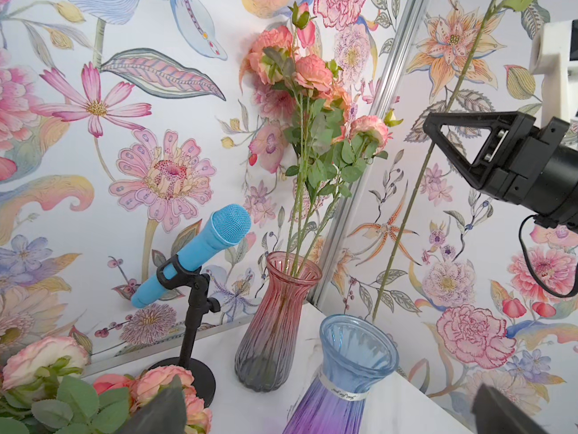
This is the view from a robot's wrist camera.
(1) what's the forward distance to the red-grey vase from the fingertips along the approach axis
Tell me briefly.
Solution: 0.320 m from the fingertips.
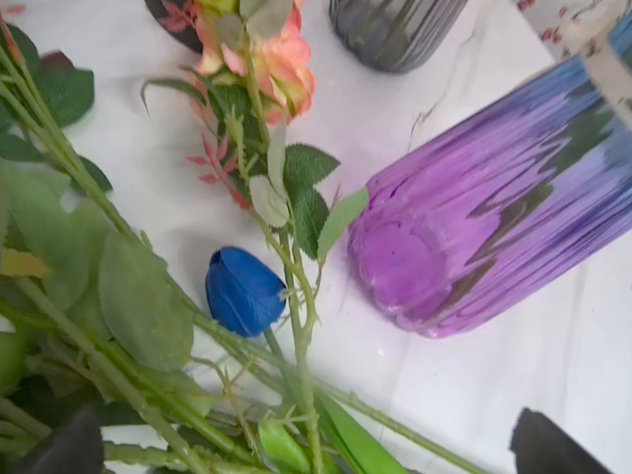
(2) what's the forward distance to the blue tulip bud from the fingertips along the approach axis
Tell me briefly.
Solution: 0.099 m from the fingertips.
